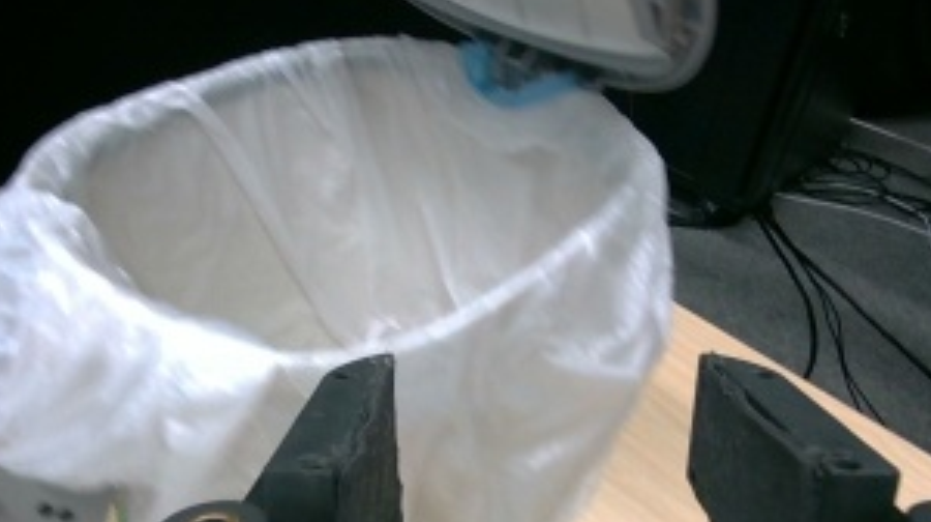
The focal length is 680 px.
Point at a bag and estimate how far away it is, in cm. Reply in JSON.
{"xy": [296, 215], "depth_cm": 35.0}
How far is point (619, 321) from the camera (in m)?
0.235
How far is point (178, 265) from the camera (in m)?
0.310
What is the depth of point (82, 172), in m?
0.241
